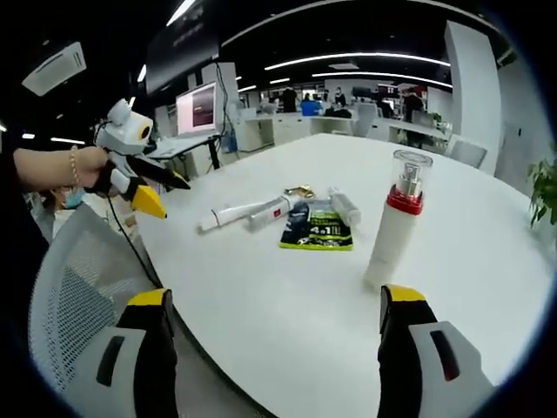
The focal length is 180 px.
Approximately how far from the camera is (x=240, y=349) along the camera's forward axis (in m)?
0.157

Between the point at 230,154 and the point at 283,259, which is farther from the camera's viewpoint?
the point at 230,154

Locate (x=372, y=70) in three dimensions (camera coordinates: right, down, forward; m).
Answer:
(3.087, -4.445, 4.038)

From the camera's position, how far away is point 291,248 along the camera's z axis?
0.287 metres

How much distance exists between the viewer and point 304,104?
252.6cm

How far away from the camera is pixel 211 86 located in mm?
622

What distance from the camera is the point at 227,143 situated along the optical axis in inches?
146.63

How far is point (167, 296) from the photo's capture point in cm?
9.1

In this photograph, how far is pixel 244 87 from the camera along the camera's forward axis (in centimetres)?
481.1

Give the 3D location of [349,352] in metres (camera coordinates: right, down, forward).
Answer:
(0.077, 0.148, 0.138)

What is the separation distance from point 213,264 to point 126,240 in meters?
0.205

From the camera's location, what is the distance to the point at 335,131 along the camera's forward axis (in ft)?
7.438

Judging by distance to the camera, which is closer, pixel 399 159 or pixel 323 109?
pixel 399 159

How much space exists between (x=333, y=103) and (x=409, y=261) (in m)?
6.176

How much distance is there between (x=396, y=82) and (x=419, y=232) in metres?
6.446

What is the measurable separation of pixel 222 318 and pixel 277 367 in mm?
92

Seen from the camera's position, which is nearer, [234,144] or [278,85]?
[234,144]

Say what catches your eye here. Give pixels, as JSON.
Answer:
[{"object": "mesh chair", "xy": [78, 296]}]
